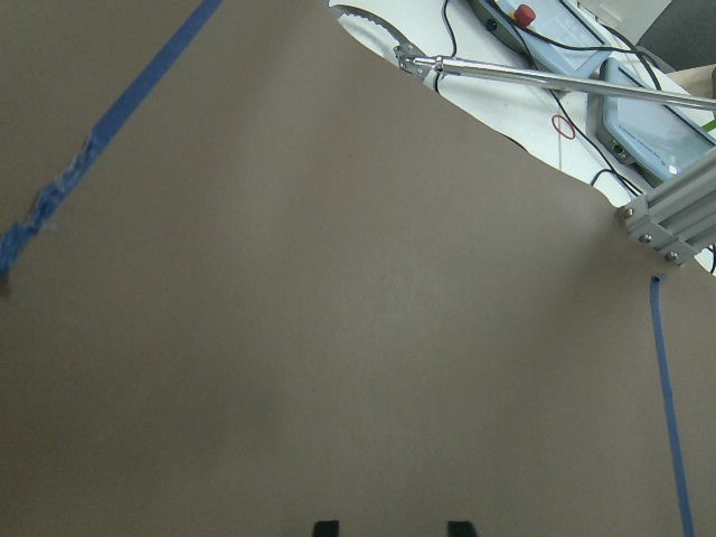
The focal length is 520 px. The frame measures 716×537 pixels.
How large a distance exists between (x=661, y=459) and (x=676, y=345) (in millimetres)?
110

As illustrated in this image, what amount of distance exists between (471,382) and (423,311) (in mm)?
47

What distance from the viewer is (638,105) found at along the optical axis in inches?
32.55

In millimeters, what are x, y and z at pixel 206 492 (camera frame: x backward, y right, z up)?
(-204, -60, -87)

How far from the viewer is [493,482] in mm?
267

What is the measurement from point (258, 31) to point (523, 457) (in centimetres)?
31.1

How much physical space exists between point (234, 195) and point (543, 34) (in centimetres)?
67.5

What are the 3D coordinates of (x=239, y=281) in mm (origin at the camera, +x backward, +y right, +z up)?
(-254, -58, -5)

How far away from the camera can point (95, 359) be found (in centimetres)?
20.8

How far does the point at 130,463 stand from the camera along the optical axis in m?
0.196

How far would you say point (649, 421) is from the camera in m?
0.349

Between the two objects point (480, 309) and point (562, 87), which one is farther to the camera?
point (562, 87)

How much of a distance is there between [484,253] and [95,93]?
24.9 centimetres

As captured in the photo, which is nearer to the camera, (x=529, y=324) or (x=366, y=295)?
(x=366, y=295)

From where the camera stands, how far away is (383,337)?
279mm

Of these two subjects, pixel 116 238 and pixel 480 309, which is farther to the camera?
pixel 480 309

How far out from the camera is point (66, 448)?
0.619 ft

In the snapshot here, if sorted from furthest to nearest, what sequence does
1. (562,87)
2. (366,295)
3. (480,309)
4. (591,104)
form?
(591,104), (562,87), (480,309), (366,295)

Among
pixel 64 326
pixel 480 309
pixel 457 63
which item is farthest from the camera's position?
pixel 457 63

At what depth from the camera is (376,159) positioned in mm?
344

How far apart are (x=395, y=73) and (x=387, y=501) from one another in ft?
1.005

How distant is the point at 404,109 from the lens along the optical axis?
0.385 meters

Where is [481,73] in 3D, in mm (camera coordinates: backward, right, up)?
(-625, 148, 238)
